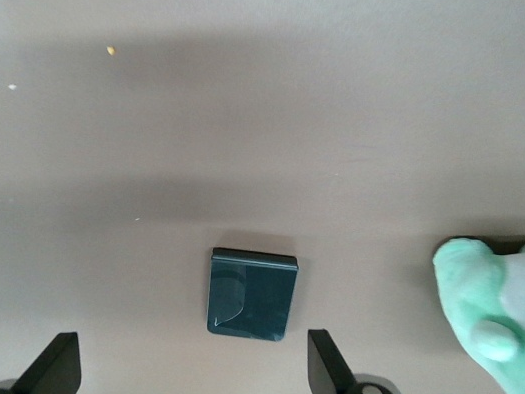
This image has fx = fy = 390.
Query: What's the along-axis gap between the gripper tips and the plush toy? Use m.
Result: 0.084 metres.
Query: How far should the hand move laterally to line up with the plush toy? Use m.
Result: Right by 0.186 metres.
